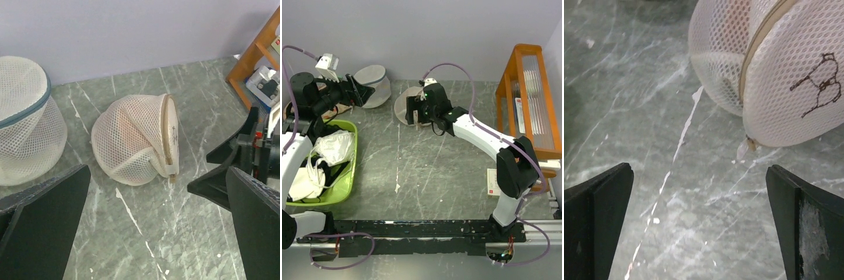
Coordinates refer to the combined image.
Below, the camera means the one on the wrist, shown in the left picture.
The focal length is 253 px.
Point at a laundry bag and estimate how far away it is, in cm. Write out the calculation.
Pixel: (137, 139)
Endpoints: (133, 94), (136, 185)
Size in the image = sqrt((136 - 133)^2 + (185 - 94)^2) = 91 px
Real size: about 17.0 cm
Distance from the camera = focal length * real size / size in the image = 253 * 17.0 / 91 = 47.3 cm
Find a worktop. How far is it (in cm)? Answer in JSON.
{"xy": [154, 233], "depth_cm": 46.5}
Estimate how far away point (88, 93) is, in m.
0.580
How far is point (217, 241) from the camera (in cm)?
50.2
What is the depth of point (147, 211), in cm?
48.3
